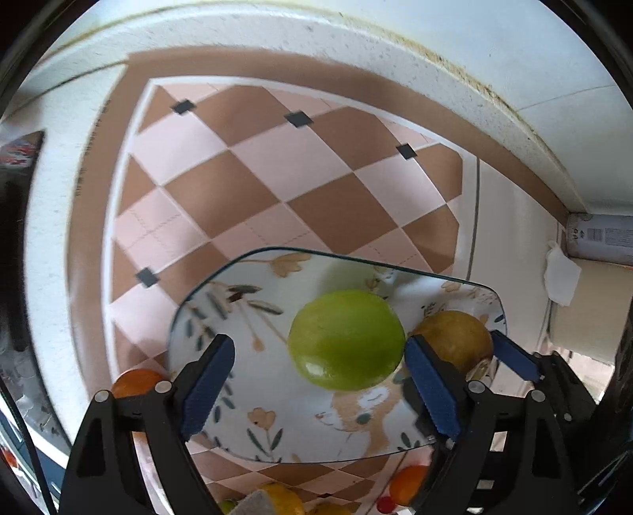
the depth at the surface at (462, 431) in cm? 5.1
In this picture, how far from the camera is the green apple at (346, 339) in cm? 11.4
Of the floral plate at (222, 317) and the surface at (389, 191), which one is farther from the camera? surface at (389, 191)
Let me know the depth of the surface at (307, 323). Answer in cm. 12.1
How far is the surface at (322, 338) from where the picture was taken in cm? 11.5
